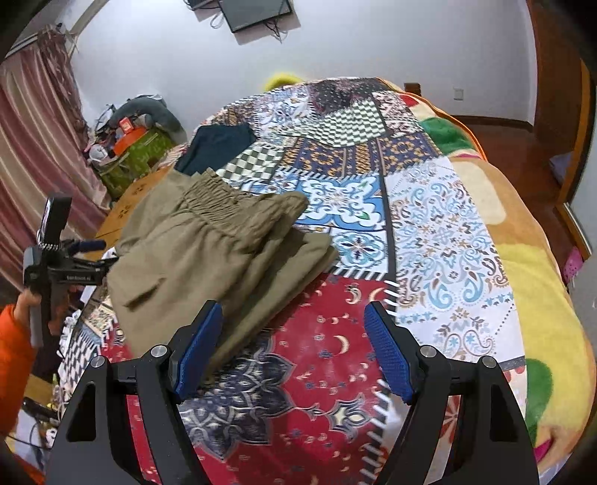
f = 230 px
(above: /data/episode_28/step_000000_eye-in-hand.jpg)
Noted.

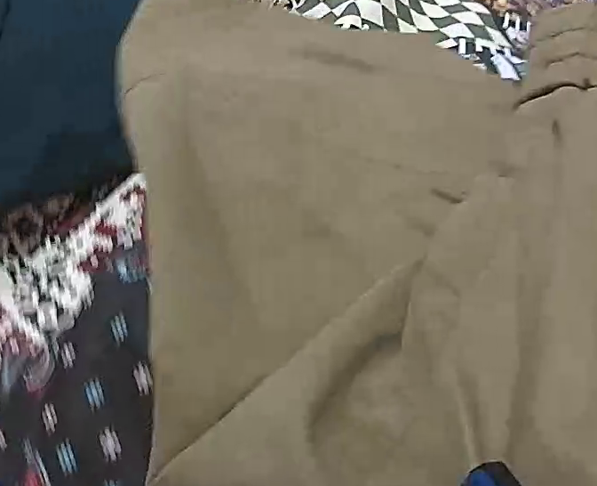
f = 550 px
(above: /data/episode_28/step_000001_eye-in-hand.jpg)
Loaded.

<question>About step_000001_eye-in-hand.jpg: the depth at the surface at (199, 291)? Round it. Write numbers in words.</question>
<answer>fourteen centimetres</answer>
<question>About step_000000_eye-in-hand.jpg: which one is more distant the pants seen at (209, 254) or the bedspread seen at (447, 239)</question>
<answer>the bedspread</answer>
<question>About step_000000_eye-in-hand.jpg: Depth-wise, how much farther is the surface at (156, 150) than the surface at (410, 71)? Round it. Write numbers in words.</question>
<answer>thirty-seven centimetres</answer>
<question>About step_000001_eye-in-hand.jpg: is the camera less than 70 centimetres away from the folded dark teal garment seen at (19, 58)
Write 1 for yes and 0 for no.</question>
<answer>1</answer>
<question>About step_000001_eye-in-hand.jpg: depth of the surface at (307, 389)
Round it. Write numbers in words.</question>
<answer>twelve centimetres</answer>
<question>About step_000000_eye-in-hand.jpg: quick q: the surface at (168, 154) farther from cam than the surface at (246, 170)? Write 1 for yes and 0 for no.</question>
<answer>1</answer>
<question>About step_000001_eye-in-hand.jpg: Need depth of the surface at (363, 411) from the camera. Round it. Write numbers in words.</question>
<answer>twelve centimetres</answer>
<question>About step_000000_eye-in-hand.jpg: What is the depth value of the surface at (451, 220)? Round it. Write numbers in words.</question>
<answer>nineteen centimetres</answer>
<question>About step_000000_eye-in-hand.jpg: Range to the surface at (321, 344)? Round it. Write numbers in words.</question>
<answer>seventeen centimetres</answer>
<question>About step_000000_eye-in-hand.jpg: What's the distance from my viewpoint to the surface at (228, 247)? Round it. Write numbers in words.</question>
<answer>fifteen centimetres</answer>
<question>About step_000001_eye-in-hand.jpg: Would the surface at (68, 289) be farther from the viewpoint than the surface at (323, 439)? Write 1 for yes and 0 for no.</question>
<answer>1</answer>
